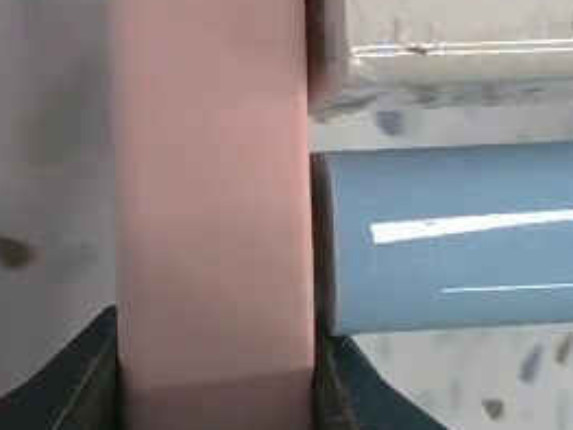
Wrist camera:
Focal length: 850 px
**Question:** Report the depth value at the point at (x=373, y=212).
**Answer:** 11.6 centimeters

**Question:** At what distance from the camera does the point at (x=317, y=374) appear?
**Answer:** 11.8 centimeters

**Question:** Please determine whether the point at (x=22, y=77) is closer to the camera than the point at (x=456, y=354). (Y/N)
**Answer:** Y

**Question:** distance camera the point at (x=519, y=287)
**Answer:** 11.7 centimeters

**Question:** From the camera, how far is the point at (x=290, y=269)?
**Answer:** 11.4 centimeters

